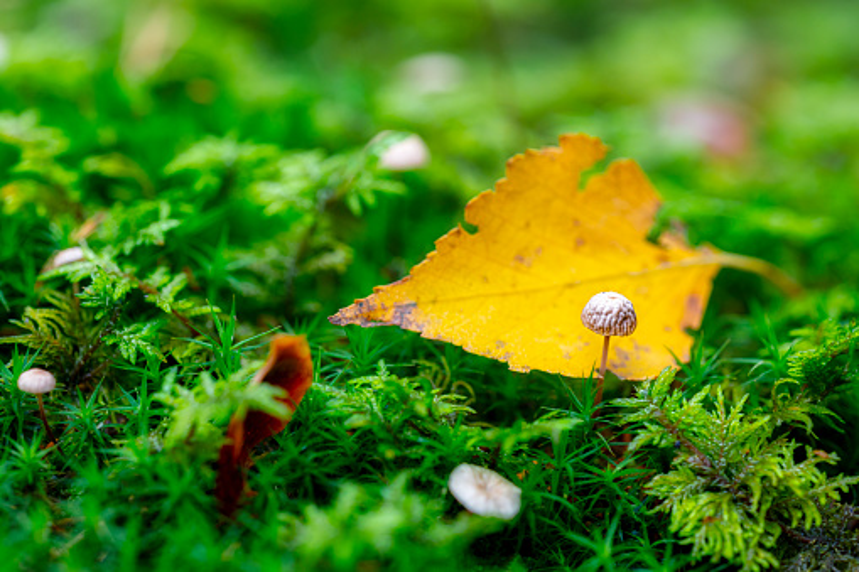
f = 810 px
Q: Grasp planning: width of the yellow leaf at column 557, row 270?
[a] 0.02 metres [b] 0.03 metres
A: b
